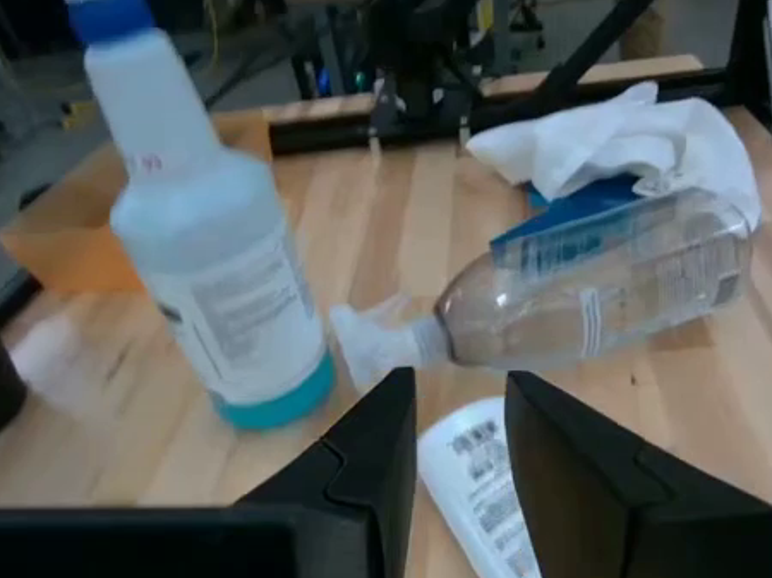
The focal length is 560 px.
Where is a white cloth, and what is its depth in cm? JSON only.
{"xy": [669, 141], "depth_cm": 47.8}
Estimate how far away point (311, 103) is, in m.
0.820
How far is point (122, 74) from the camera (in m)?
0.242
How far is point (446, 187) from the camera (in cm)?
57.4
